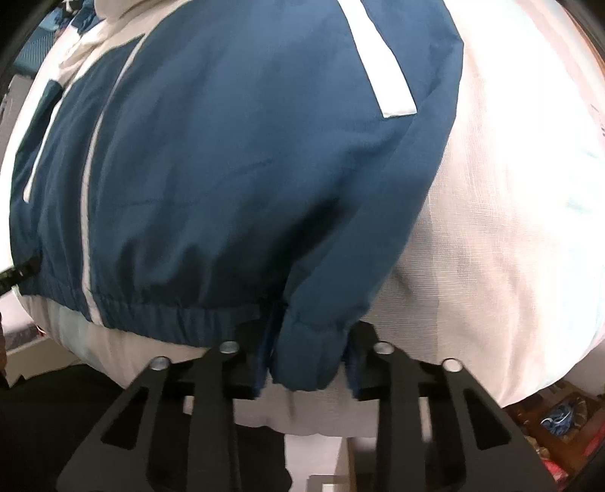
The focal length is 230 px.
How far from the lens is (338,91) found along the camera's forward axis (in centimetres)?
11.2

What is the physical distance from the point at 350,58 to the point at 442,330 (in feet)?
0.588

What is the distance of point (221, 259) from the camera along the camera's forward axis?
11.3cm

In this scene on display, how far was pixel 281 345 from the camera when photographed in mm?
86

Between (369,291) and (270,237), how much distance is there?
0.178 feet

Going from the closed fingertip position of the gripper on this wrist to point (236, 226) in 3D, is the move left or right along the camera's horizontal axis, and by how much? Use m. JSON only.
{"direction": "left", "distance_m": 0.037}

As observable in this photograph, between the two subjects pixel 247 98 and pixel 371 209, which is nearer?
pixel 371 209

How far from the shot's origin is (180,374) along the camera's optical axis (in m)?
0.062

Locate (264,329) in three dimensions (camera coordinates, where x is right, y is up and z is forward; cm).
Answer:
(-1.7, -3.2, 8.6)

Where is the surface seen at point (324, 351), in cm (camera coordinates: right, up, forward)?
(0.6, -4.0, 8.4)

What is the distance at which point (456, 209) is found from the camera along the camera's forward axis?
121mm

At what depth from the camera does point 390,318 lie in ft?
0.393

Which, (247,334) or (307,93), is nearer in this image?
(247,334)

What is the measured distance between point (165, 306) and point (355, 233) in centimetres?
12.4

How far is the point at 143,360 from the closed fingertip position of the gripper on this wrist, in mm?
155

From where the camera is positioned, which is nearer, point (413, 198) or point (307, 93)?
point (413, 198)

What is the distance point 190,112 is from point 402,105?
12.9cm

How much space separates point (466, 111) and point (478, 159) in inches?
1.53

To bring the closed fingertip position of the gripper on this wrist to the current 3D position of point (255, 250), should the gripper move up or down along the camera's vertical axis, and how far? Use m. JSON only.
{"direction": "up", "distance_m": 0.035}

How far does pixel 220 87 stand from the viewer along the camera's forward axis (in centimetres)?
11.5

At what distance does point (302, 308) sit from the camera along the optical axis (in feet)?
0.287

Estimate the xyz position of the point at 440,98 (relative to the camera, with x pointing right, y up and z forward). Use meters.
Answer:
(0.074, 0.084, 0.097)

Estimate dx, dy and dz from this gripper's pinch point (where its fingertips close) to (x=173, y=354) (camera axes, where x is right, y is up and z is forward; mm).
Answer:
(-99, -41, 6)

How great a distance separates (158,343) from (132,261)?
65mm

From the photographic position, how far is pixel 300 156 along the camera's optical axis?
0.114m
